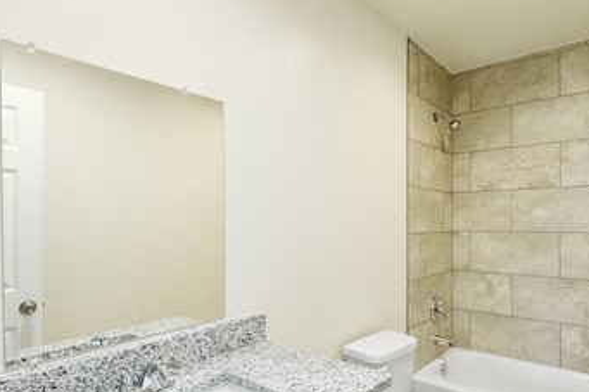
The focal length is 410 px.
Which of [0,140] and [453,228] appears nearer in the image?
[0,140]

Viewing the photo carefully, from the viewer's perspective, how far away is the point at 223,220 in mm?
1518

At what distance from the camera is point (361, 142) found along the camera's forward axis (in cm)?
220

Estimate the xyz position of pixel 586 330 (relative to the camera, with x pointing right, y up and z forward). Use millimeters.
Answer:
(1880, -868, 2449)

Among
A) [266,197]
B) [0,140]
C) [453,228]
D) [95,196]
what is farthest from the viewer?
[453,228]

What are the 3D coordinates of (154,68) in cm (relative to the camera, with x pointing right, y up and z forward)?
(-44, 40, 137)

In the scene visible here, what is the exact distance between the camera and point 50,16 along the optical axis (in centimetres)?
116

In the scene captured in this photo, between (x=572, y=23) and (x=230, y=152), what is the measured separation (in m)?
2.22

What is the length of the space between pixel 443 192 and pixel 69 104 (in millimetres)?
2463

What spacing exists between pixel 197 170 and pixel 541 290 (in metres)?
2.44

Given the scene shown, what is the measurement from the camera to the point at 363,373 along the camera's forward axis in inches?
48.6

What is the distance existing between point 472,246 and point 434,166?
0.68 metres

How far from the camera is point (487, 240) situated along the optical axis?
288cm

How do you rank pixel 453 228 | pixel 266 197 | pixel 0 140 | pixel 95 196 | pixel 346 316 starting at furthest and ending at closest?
pixel 453 228 > pixel 346 316 > pixel 266 197 > pixel 95 196 > pixel 0 140

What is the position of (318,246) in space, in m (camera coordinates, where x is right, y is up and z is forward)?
(0.12, -0.24, 1.90)

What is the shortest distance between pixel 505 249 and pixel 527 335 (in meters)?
0.61

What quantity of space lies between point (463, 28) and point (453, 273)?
172 centimetres

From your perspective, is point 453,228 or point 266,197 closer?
point 266,197

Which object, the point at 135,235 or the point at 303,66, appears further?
the point at 303,66

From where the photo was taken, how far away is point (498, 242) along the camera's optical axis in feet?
9.27

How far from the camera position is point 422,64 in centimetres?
276

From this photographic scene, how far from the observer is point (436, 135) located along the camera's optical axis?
9.46 feet

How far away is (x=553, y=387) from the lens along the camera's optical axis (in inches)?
97.9
